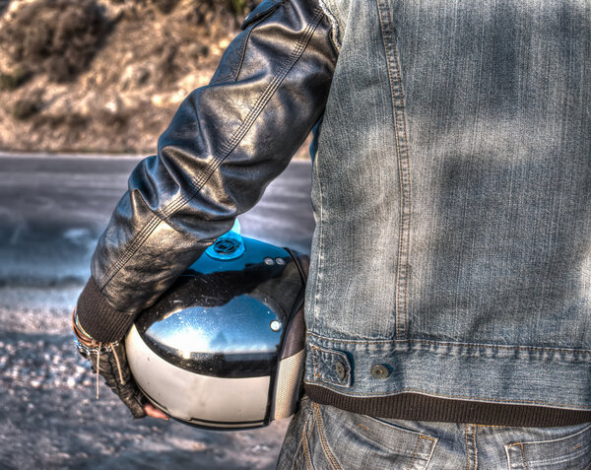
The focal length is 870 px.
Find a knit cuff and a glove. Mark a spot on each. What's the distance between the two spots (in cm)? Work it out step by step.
Knit cuff: at (100, 315), depth ≈ 105.6 cm
Glove: at (110, 369), depth ≈ 112.1 cm
Difference across the image ≈ 7.4 cm
Depth difference = 112.1 - 105.6 = 6.5 cm
Straight-line distance = √(difference across the image² + depth difference²) = √(7.4² + 6.5²) = 9.8 cm
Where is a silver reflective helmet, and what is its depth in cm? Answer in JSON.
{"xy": [226, 337], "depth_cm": 105.6}
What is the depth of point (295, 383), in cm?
107.4
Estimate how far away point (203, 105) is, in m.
0.958
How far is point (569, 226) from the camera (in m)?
0.913
